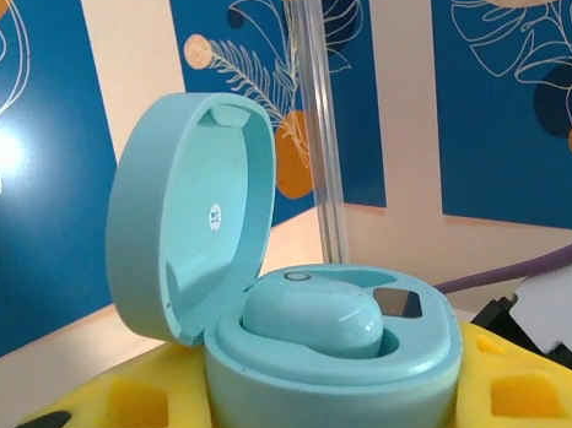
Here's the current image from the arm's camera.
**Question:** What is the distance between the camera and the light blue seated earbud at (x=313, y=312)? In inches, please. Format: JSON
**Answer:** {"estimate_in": 2.7}

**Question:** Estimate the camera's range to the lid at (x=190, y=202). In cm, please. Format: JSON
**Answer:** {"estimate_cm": 8.5}

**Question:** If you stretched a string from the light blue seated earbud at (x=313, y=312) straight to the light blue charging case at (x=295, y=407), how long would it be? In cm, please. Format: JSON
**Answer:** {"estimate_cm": 1.3}

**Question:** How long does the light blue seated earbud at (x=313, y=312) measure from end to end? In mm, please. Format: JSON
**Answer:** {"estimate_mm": 21}

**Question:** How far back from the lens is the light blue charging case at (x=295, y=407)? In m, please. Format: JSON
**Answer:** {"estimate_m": 0.058}

